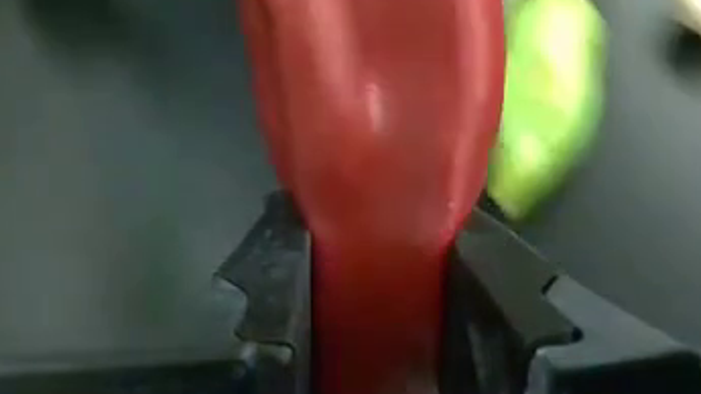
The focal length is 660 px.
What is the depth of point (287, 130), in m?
0.086
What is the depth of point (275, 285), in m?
0.071
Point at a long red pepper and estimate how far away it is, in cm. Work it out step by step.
Position in the image: (358, 66)
Opposite edges: (259, 111), (502, 89)
Apparent size = √((502 - 259)² + (111 - 89)²) = 244 px
True size ≈ 3.3 cm
Depth = focal length · true size / apparent size = 660 · 3.3 / 244 = 8.9 cm
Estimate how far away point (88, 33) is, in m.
0.457
